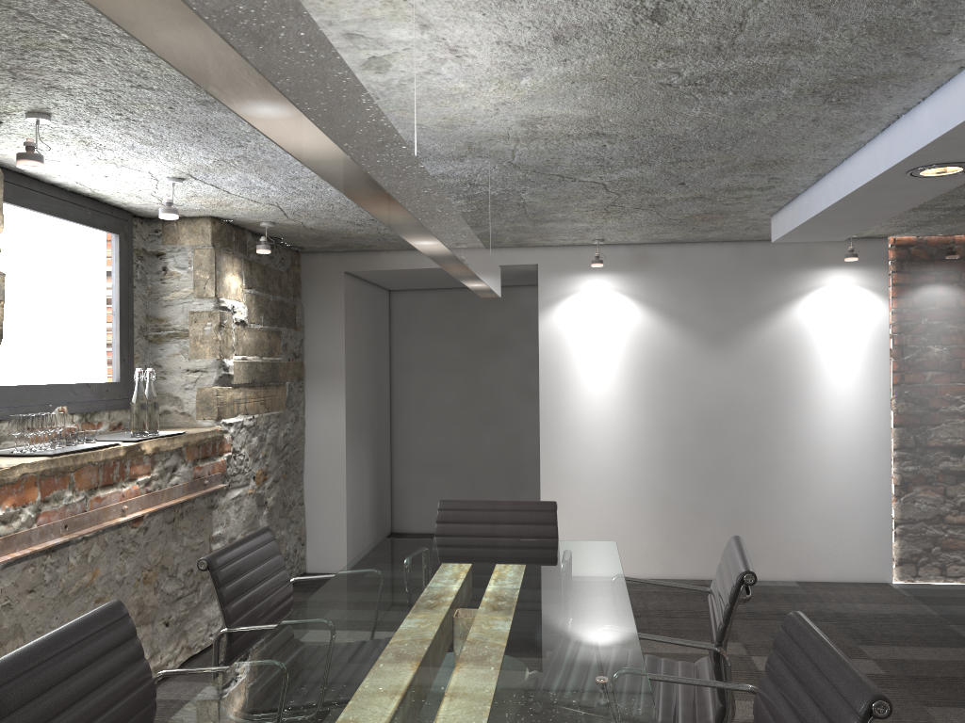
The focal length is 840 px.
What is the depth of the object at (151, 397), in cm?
371.6
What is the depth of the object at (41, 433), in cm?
300.8
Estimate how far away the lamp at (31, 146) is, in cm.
254.9
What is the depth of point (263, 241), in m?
4.413
